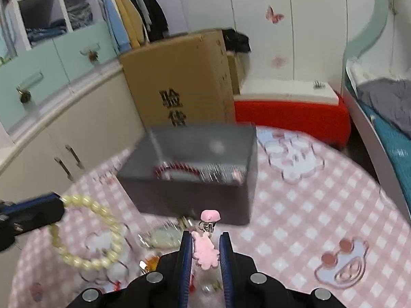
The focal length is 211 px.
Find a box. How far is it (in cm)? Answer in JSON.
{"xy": [191, 196], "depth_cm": 20.4}
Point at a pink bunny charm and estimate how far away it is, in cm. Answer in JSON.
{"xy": [205, 252], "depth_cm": 13.1}
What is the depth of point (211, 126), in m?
0.249
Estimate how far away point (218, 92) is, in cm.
87.4
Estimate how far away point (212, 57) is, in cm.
77.8
